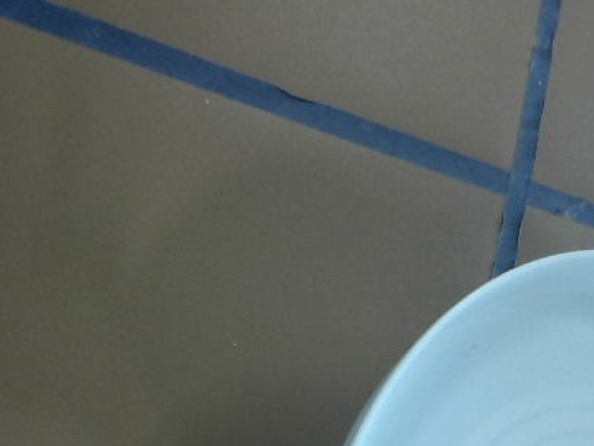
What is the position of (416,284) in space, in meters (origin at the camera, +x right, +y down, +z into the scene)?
(0.044, 0.023, 0.254)

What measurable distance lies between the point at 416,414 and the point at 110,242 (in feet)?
0.346

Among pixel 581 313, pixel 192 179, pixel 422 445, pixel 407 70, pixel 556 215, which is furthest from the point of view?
pixel 556 215

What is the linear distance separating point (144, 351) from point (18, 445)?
4.6 centimetres

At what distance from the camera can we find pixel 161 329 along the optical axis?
0.213 meters

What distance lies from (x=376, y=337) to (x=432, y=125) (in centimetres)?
8.3

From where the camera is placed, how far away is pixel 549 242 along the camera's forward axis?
280mm

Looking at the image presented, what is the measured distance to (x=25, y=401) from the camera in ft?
0.638

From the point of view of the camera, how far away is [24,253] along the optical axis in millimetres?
199

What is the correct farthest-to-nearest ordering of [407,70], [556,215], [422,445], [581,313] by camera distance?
[556,215] → [407,70] → [581,313] → [422,445]

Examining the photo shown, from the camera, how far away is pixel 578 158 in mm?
289

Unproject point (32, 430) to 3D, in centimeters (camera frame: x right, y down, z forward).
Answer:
(-7.8, 6.2, 19.4)

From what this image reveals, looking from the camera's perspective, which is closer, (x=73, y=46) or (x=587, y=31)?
(x=73, y=46)

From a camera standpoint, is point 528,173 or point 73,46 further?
point 528,173

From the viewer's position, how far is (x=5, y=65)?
20.4 cm

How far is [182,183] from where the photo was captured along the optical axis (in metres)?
0.223

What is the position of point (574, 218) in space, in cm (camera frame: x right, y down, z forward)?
(11.3, -0.1, 28.6)

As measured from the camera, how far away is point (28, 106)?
20.5 cm

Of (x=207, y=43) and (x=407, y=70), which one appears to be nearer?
(x=207, y=43)

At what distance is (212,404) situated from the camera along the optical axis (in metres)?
0.217

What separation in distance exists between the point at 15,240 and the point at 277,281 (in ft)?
0.280

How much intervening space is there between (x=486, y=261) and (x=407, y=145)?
5.5cm

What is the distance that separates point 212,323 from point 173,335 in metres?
0.014
